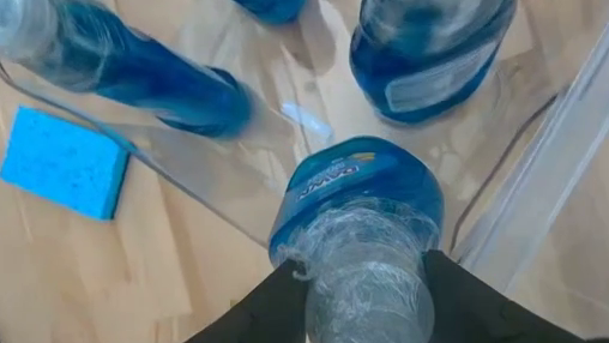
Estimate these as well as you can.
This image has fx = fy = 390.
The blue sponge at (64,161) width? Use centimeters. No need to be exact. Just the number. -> 6
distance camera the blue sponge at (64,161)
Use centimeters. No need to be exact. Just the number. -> 30
